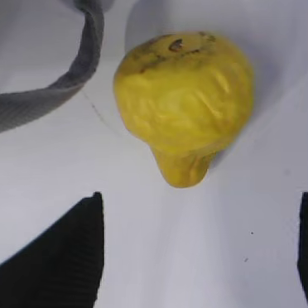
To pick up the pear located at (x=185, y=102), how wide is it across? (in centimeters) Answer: 6.8
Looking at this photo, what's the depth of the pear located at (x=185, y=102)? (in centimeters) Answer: 18.8
